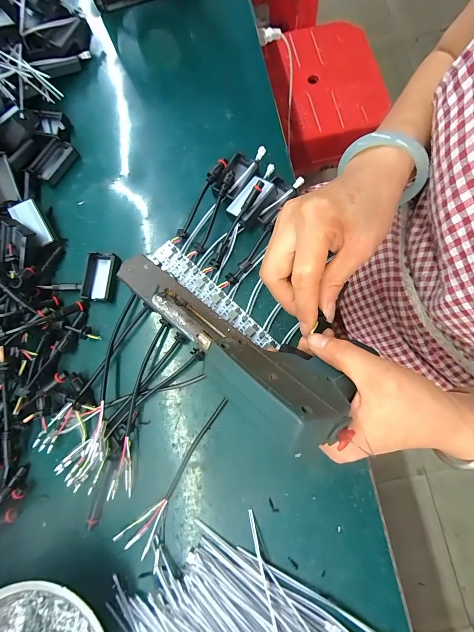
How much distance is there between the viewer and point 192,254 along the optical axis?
0.316 meters

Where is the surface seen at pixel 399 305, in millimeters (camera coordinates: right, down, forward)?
(181, -12, 329)

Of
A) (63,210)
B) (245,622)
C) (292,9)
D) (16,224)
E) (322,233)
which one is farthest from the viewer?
(292,9)

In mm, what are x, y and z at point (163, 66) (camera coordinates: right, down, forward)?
(-107, -365, 432)

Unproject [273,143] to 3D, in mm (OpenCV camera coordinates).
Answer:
(41, -193, 331)

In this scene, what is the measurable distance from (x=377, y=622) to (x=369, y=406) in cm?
21.3

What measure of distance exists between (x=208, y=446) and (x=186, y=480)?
0.037 meters

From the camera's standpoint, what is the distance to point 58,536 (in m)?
0.273

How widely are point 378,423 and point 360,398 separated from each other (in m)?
0.018

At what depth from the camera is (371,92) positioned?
24.37 inches

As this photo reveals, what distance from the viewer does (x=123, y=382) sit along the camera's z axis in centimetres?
30.2

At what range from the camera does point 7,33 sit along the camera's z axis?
0.315 meters

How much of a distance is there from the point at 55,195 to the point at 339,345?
34.9cm

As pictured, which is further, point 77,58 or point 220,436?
point 77,58

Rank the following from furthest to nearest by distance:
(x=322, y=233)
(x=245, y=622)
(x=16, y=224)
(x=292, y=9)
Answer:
(x=292, y=9) → (x=16, y=224) → (x=245, y=622) → (x=322, y=233)

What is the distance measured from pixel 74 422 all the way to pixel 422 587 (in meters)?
1.099

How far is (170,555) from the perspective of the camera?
26.4 centimetres

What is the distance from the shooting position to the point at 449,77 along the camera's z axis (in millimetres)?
202

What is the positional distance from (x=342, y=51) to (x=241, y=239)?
62.6cm

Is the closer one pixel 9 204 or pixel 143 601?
pixel 143 601

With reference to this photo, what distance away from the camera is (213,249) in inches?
12.38

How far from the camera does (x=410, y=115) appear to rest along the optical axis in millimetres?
246

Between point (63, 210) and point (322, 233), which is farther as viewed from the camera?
point (63, 210)
